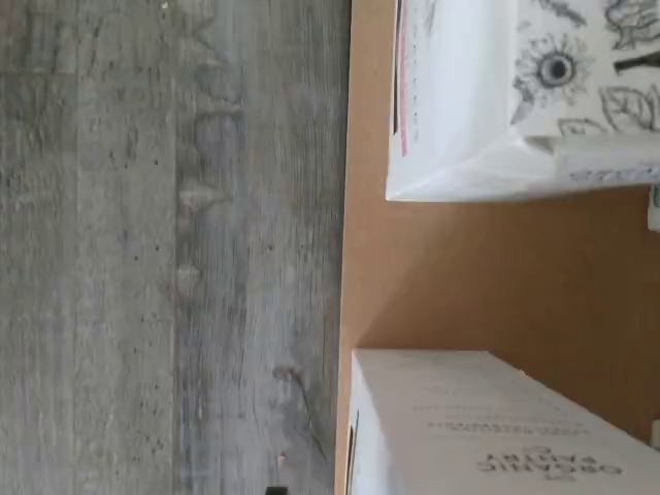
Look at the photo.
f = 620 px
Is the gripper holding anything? No, nothing can be seen being held by a gripper in this photo.
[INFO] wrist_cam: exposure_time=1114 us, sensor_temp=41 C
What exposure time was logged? 1114 us
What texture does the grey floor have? It has a weathered wood-grain look with plank lines.
Guess how far the tan shelf board near (463, 268) is from the lens. (Unit: centimetres) 29.7
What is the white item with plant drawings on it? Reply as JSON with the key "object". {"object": "box"}
